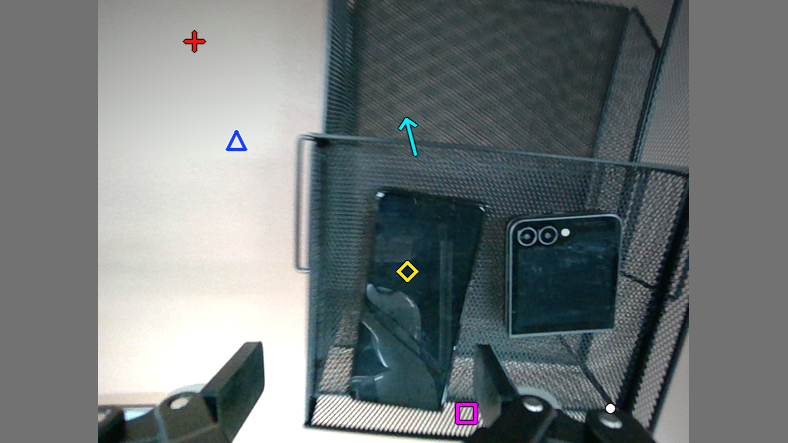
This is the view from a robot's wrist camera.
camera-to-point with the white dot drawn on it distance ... 282 millimetres
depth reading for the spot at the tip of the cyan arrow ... 340 millimetres
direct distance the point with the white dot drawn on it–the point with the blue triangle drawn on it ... 404 millimetres
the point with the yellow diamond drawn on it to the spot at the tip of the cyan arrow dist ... 166 millimetres
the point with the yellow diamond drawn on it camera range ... 239 millimetres
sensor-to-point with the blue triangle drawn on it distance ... 346 millimetres
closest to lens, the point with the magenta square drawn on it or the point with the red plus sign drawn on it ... The point with the magenta square drawn on it
